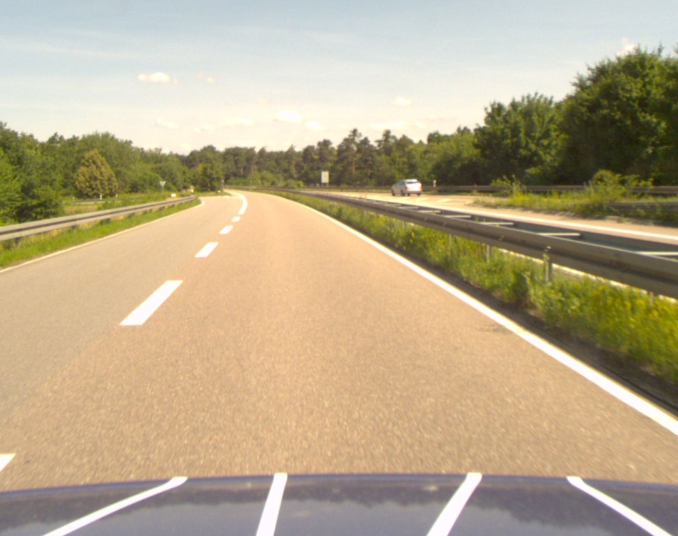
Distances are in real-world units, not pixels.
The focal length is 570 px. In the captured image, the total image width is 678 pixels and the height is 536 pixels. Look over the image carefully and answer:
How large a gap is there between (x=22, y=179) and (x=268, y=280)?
1917 inches

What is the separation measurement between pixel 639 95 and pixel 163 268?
31184 millimetres

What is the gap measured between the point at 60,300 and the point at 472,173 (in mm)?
48198

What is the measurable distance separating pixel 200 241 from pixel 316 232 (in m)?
3.71

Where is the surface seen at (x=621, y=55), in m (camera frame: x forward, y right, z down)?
(35.55, 17.06, -13.16)

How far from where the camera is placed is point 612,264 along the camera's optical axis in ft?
21.6

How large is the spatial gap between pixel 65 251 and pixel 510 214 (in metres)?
16.1

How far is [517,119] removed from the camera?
148 ft

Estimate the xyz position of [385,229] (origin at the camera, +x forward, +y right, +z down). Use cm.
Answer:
(1669, 124, -118)

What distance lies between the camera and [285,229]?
64.0 feet

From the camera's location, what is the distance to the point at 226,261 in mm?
12109

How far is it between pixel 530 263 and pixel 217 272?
19.1ft

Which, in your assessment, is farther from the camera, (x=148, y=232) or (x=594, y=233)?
(x=148, y=232)

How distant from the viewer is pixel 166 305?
7960mm

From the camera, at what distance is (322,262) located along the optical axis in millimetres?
11678

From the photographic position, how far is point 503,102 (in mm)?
46715

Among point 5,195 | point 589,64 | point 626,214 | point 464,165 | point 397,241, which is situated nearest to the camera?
point 397,241

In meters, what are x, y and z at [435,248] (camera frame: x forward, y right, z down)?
(11.50, 1.81, -0.42)

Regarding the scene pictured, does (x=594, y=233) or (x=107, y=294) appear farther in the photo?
(x=594, y=233)

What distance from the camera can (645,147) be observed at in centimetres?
3334

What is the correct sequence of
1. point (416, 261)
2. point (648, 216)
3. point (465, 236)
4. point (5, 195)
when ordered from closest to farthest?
point (465, 236)
point (416, 261)
point (648, 216)
point (5, 195)

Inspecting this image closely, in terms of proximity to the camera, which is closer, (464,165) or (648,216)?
(648,216)

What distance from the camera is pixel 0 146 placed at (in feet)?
147
